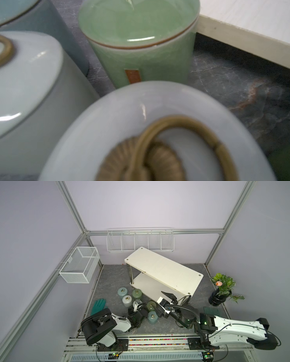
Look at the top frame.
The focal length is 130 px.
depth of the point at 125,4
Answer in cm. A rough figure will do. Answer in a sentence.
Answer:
From the viewpoint of this photo, the point at 125,4 is 8 centimeters away.
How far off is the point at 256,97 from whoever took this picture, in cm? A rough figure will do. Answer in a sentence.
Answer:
Measured from the camera, the point at 256,97 is 13 centimeters away.
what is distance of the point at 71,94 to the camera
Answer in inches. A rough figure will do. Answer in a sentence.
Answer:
From the lens, the point at 71,94 is about 3 inches away.
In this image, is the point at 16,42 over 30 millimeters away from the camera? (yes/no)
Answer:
yes
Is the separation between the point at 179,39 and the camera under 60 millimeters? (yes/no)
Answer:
no
